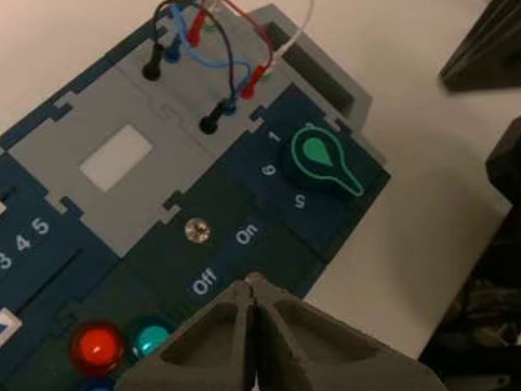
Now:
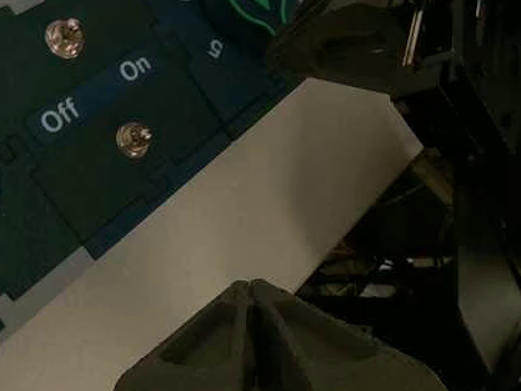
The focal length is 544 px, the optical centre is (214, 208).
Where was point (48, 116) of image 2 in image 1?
[197, 284]
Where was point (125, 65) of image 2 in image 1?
[240, 234]
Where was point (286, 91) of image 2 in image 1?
[361, 214]
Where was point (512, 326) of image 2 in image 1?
out of view
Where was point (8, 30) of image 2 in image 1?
[163, 236]
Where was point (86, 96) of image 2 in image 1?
[218, 263]
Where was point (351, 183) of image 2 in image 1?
[448, 254]
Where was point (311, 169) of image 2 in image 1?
[408, 252]
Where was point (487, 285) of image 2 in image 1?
out of view
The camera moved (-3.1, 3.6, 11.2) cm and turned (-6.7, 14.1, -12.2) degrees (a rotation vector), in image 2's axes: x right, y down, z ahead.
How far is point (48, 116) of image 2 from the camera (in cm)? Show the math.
In image 1: (197, 284)
Lens distortion: small
With the camera's turn undone = (197, 284) rotated by (6.7, -14.1, 12.2) degrees = (51, 202)
Shift in y = 202 - 116 = 86 px
Pixels from centre = 202 - 208 = -6 px
Depth = (focal length * move down - pixels from centre * move ahead) / shift = (544 * 3.6 - (-6) * 11.2) / 86 = (1958.4 - (-67.2)) / 86 = 2025.6 / 86 = 23.6 cm
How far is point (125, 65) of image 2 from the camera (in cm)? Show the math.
In image 1: (240, 234)
Lens distortion: small
With the camera's turn undone = (240, 234) rotated by (6.7, -14.1, 12.2) degrees = (106, 161)
Shift in y = 161 - 65 = 96 px
Pixels from centre = 161 - 208 = -47 px
Depth = (focal length * move down - pixels from centre * move ahead) / shift = (544 * 3.6 - (-47) * 11.2) / 96 = (1958.4 - (-526.4)) / 96 = 2484.8 / 96 = 25.9 cm
